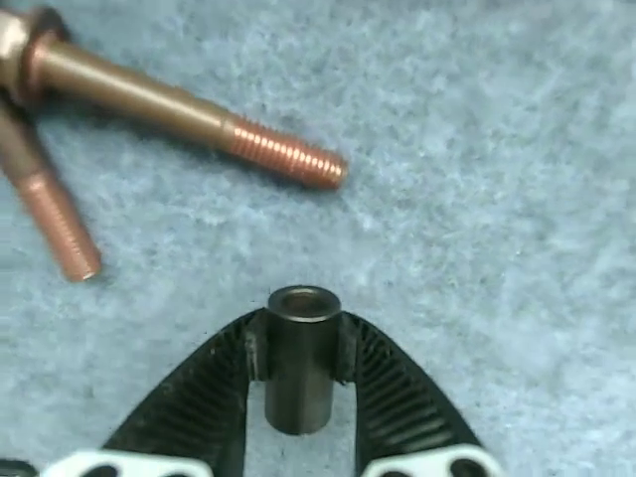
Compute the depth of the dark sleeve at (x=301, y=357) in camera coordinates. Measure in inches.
About 4 in.
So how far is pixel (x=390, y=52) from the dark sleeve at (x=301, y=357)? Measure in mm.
I get 73 mm.
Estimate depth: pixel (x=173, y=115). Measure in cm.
It's about 9 cm away.
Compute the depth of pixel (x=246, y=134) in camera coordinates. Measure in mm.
About 98 mm.
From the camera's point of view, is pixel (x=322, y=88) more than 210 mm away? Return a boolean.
False
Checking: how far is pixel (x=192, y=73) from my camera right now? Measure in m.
Looks like 0.10 m.
